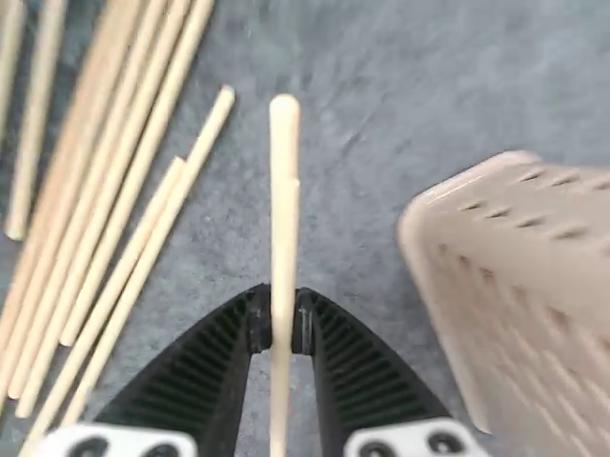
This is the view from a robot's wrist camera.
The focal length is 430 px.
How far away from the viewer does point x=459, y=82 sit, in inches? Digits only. 7.3
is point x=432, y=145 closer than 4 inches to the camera Nope.
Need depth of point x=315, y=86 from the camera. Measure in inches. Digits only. 6.8
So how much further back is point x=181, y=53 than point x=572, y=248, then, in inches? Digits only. 1.6
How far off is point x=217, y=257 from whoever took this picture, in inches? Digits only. 7.2
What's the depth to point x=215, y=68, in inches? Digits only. 6.5
